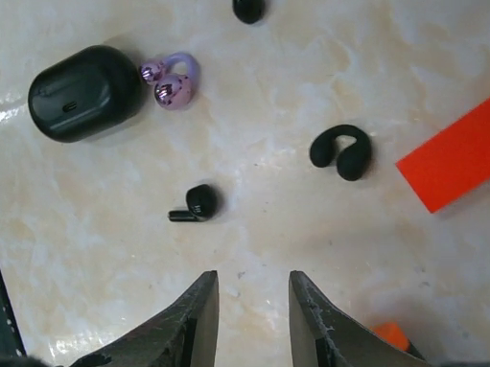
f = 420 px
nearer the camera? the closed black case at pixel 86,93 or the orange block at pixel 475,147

the orange block

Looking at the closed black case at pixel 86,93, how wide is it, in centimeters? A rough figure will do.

around 4 centimeters

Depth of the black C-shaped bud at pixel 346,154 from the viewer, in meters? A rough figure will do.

around 0.18 meters

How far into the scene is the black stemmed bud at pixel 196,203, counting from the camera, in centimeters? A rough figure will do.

around 21 centimeters

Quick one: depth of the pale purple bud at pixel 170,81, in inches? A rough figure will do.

around 8 inches

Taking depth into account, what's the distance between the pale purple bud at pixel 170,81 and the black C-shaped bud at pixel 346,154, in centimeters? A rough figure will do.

around 9 centimeters

